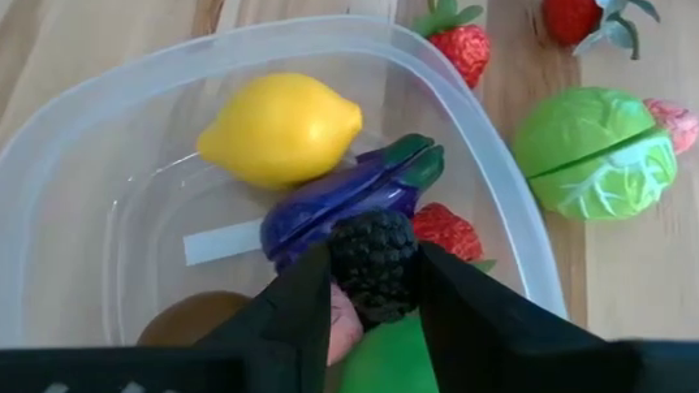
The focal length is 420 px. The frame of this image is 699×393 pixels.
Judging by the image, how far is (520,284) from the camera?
0.163m

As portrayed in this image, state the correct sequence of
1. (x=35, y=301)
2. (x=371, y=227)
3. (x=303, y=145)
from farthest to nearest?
(x=35, y=301), (x=303, y=145), (x=371, y=227)

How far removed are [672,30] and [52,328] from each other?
0.974ft

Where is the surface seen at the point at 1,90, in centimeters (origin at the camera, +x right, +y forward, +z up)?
(-16.8, 19.6, 5.1)

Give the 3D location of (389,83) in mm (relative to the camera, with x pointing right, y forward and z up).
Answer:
(18, 190, 51)

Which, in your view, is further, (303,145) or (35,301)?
(35,301)

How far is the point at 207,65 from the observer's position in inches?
7.72

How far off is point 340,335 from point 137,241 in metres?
0.104

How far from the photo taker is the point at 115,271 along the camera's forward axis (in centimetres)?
17.0

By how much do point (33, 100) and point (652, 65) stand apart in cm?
28.6

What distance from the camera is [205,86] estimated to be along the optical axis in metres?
0.193

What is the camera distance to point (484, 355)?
66 mm

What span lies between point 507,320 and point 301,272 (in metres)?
0.039

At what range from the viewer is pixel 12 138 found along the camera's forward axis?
18.9 cm

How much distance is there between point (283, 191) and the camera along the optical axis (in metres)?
0.177

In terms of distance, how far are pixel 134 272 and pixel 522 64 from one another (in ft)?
0.625

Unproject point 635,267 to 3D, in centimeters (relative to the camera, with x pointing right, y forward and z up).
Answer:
(11.0, 16.4, -2.7)

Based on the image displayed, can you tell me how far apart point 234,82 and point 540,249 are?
0.148 meters

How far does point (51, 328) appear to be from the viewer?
0.164 meters

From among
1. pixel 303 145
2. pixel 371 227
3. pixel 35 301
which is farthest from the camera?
pixel 35 301

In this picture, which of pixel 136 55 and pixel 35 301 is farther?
pixel 136 55

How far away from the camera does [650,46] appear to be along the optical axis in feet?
0.628

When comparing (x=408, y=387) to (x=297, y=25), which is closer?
(x=408, y=387)
